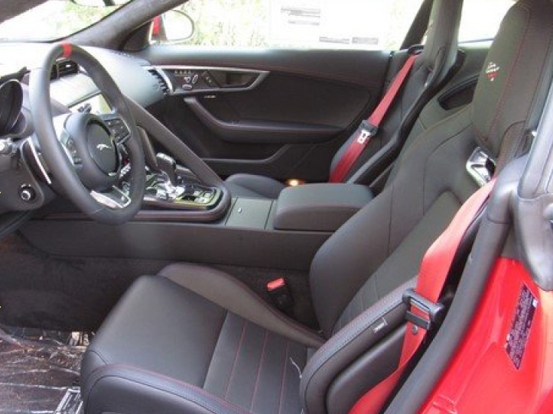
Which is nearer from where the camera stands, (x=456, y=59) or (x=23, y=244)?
(x=23, y=244)

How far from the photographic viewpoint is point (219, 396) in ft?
4.24

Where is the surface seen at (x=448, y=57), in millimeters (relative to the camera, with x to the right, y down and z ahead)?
(644, -562, 2296)

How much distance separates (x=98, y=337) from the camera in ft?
4.51

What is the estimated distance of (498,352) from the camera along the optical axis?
0.83 meters

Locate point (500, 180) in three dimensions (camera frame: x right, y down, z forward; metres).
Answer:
(0.30, -0.03, 0.82)

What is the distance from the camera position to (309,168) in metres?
3.18

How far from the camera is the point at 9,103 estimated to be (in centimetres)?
159

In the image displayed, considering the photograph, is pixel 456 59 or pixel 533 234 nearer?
pixel 533 234

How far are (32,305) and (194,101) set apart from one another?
1.56 metres

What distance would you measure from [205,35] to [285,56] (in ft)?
1.54

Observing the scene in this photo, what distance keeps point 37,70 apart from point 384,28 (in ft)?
6.94

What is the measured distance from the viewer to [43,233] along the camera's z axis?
73.5 inches

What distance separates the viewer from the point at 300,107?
10.4 feet

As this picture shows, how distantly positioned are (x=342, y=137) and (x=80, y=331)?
173 cm

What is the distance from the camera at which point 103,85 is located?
163 centimetres

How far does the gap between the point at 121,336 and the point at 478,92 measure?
973 millimetres

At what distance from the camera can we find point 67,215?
1.84 metres

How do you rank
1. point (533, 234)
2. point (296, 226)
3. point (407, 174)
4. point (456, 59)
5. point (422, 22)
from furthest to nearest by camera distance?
1. point (422, 22)
2. point (456, 59)
3. point (296, 226)
4. point (407, 174)
5. point (533, 234)

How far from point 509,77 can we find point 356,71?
2.00 meters

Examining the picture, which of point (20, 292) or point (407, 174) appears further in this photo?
point (20, 292)

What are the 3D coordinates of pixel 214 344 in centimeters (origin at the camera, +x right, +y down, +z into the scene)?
(-15, 34, 146)

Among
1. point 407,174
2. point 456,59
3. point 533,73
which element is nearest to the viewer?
point 533,73
